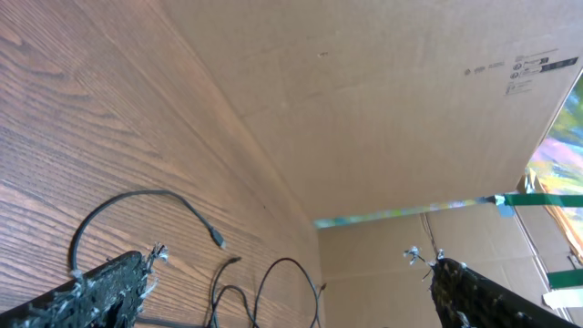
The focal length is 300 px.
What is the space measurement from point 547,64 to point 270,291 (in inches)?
30.33

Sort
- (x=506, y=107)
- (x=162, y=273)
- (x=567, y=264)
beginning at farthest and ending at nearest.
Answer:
(x=567, y=264) → (x=506, y=107) → (x=162, y=273)

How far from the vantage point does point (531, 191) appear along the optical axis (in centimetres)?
110.8

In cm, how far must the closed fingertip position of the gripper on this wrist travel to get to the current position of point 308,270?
97.4

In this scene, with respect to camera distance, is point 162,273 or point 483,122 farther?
point 483,122

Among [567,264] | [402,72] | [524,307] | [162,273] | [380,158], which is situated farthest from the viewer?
[567,264]

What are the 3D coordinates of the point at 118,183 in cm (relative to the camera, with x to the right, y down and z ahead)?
(-19.0, 2.0, 32.1)

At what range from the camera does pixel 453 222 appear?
3.739ft

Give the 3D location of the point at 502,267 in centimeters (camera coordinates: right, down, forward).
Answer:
(72.5, 35.4, 101.1)

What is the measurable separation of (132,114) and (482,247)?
118.6 cm

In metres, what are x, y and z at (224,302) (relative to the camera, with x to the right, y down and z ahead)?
(-0.109, 0.221, 0.472)

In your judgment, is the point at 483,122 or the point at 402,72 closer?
the point at 402,72

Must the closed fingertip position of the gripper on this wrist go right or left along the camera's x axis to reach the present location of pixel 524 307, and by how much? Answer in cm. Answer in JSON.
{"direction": "right", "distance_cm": 5.1}

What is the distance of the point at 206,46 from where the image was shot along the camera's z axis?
553 millimetres

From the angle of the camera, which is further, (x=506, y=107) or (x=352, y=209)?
(x=352, y=209)

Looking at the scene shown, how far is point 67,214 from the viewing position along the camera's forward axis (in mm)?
261

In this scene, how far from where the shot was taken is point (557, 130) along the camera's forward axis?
3.873ft

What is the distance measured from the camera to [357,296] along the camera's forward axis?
1108mm

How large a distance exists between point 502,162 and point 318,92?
0.673 metres

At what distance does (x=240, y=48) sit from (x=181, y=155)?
0.813ft

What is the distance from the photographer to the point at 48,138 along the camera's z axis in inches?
10.15

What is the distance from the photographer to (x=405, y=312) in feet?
3.384

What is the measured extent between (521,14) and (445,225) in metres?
0.818

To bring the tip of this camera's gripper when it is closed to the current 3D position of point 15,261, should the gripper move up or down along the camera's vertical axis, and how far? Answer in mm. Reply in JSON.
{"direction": "down", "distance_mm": 38}

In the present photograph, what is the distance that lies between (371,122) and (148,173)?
55.6 centimetres

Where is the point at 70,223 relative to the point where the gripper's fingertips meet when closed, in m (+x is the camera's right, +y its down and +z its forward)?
(-0.197, 0.019, 0.166)

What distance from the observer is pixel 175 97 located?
0.460m
